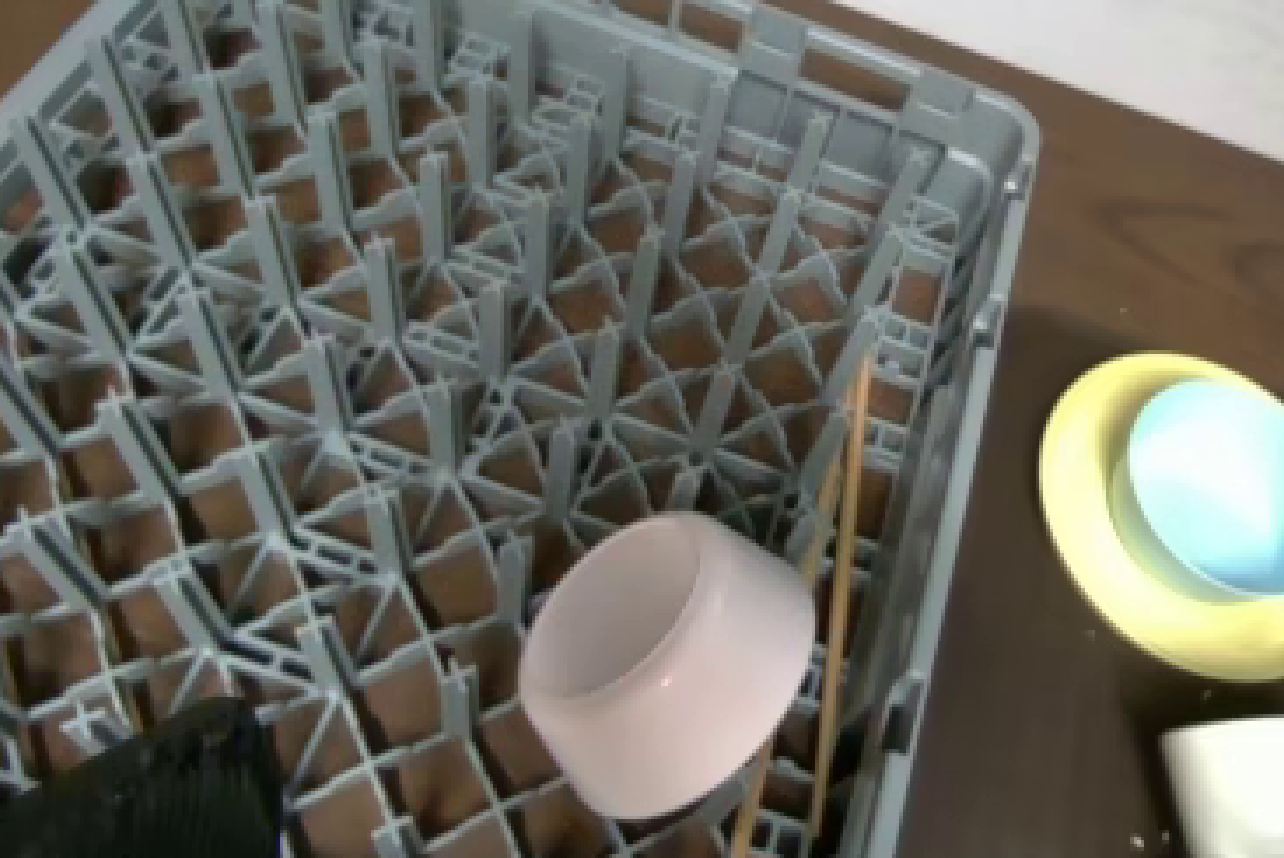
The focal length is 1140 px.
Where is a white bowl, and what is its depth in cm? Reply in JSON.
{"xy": [666, 649], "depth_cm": 39.6}
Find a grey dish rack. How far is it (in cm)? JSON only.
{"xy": [404, 274], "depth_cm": 57.7}
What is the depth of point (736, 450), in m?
0.562
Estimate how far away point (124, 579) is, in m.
0.479
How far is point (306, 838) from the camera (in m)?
0.443
